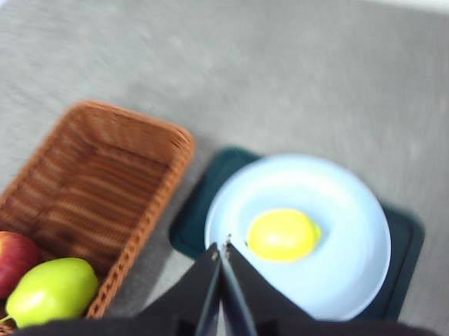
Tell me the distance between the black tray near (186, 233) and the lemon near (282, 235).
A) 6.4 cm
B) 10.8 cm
B)
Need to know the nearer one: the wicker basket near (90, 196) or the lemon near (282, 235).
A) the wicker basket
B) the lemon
B)
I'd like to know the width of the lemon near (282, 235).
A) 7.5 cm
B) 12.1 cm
A)
